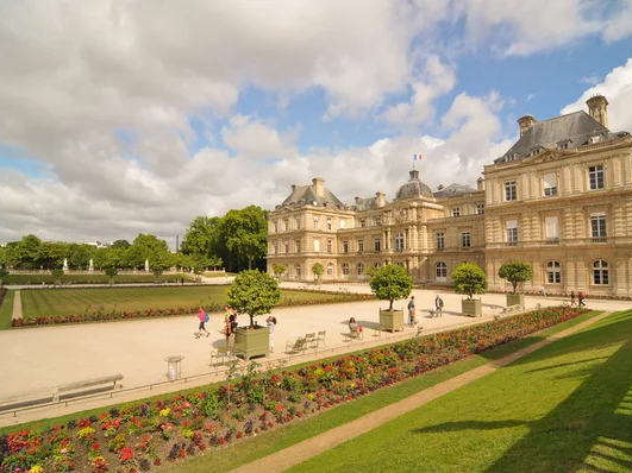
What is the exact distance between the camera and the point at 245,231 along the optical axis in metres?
77.0

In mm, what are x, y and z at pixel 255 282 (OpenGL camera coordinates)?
(-2502, -1906, -15498)

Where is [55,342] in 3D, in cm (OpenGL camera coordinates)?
(-1202, -493, -1757)

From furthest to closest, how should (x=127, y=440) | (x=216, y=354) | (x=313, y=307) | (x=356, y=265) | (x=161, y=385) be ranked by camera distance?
(x=356, y=265), (x=313, y=307), (x=216, y=354), (x=161, y=385), (x=127, y=440)

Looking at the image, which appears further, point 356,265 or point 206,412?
point 356,265

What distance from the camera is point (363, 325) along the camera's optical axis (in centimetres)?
2198

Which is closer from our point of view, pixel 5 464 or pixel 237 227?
pixel 5 464

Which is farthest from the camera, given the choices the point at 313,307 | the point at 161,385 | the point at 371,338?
the point at 313,307

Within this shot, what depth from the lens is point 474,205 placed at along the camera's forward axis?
2069 inches

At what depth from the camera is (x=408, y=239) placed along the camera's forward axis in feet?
174

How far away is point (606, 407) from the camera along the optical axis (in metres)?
5.94

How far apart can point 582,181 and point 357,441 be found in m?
37.1

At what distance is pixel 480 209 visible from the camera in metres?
51.4

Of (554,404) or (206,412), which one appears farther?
(206,412)

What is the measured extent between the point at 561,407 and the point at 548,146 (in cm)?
3855

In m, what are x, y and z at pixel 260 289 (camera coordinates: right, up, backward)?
(-2.28, -2.18, -15.30)

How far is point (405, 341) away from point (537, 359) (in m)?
5.28

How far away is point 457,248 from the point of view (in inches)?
1908

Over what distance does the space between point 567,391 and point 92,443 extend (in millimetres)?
9864

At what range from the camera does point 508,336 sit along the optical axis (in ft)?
56.5

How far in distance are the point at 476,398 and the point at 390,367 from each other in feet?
13.0

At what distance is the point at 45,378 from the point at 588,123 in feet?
150

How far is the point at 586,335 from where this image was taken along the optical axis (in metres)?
16.1
